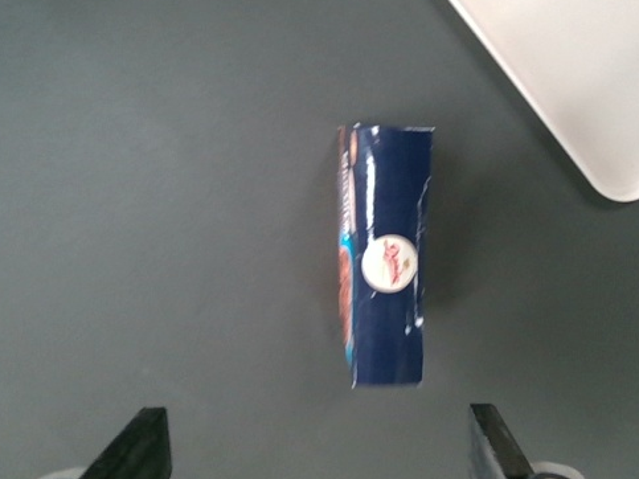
the pale pink tray at x=613, y=23 camera range (mm): 360
the spot at pixel x=622, y=21 distance from lens (mm): 360
camera range to the cookie box at x=385, y=254 (mm): 277
3D distance between the spot at pixel x=170, y=15 and the pale pink tray at x=613, y=23 (mm): 317
depth to the spot at pixel x=487, y=45 (mm): 362
